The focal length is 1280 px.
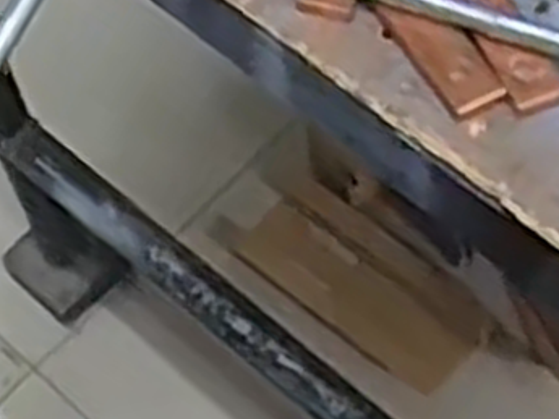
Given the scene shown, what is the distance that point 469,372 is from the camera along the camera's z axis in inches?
40.67

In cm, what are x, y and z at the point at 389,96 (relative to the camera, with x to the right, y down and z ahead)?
(3.6, -3.7, 41.0)

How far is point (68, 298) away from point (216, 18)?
626 mm

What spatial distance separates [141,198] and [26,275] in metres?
0.122

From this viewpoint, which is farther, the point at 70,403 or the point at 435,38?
the point at 70,403

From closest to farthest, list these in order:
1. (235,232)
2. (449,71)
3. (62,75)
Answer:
(449,71), (62,75), (235,232)

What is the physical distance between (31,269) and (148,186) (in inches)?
4.89

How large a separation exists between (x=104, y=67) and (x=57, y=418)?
28.4 cm

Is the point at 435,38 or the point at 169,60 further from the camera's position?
the point at 169,60

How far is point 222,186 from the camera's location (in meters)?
1.115

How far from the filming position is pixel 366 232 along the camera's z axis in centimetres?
106.0

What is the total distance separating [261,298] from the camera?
107.4 centimetres

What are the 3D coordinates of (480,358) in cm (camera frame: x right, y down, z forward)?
(16.4, 12.1, 103.2)

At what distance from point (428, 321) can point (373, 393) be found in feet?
0.266

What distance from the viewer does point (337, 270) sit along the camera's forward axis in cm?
107.1

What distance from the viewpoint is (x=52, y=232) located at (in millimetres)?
1030

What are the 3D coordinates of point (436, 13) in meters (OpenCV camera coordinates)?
(0.052, -0.065, 0.418)

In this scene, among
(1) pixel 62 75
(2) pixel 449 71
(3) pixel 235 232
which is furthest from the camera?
(3) pixel 235 232

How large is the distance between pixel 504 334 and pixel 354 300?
13.0cm

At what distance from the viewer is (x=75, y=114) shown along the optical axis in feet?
3.401

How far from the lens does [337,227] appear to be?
41.78 inches

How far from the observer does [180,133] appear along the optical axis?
1080 millimetres

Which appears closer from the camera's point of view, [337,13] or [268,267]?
[337,13]
